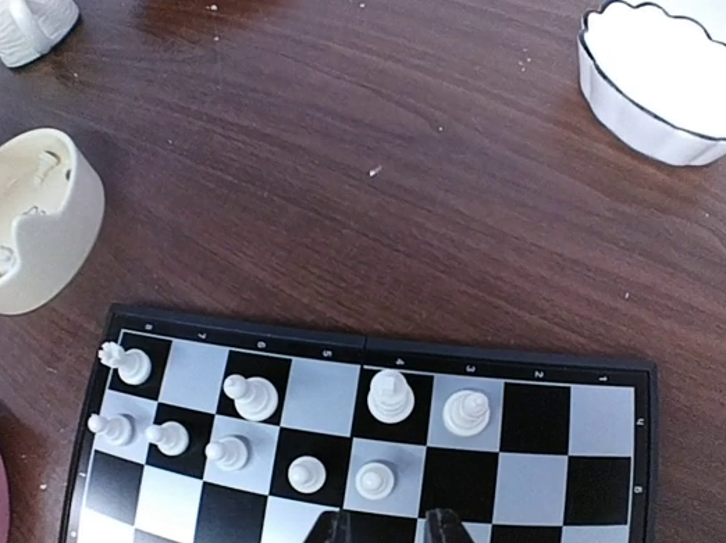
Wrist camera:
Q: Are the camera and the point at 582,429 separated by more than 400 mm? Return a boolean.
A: False
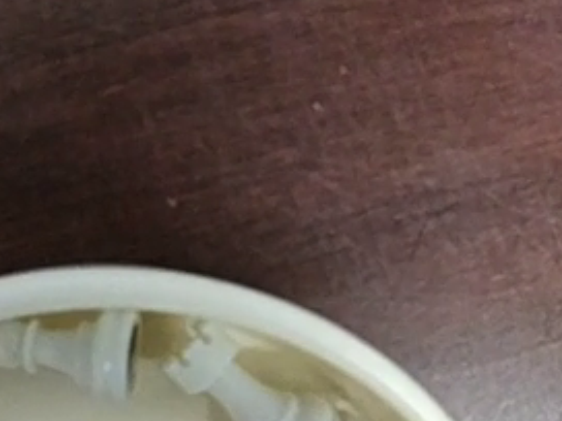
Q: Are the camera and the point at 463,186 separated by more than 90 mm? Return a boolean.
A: True
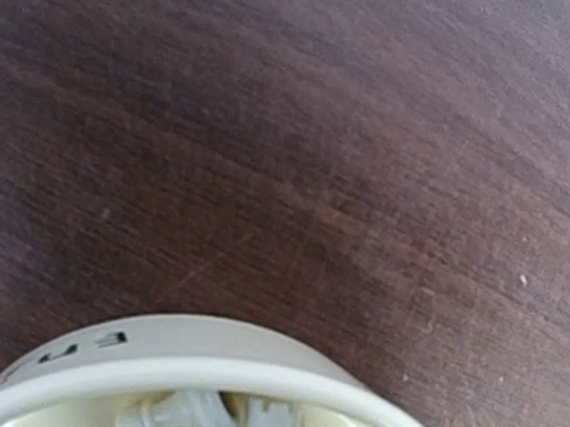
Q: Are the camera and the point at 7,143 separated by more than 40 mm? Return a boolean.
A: True
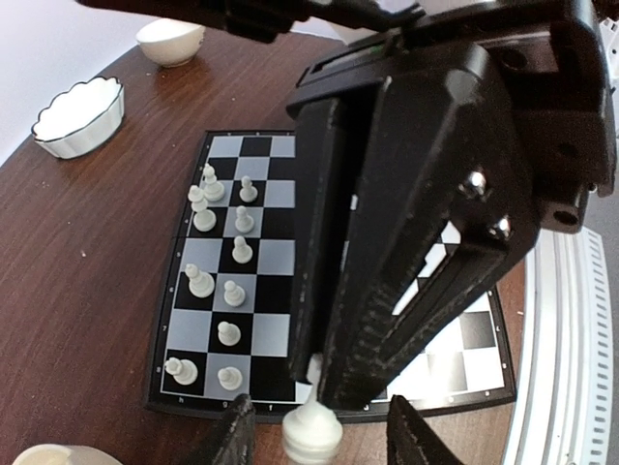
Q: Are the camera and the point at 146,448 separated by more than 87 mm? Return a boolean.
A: True
